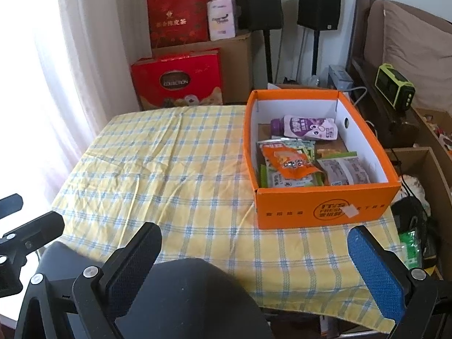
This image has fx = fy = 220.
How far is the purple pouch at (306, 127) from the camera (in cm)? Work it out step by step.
True span ≈ 12.1 cm
Opposite edges: (269, 125), (337, 130)
Span in the image = √((337 − 269)² + (130 − 125)²) = 68 px
Depth = focal length × true span / span in the image = 220 × 12.1 / 68 = 39.1 cm
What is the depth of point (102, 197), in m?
0.307
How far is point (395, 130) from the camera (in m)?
0.506
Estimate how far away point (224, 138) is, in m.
0.412
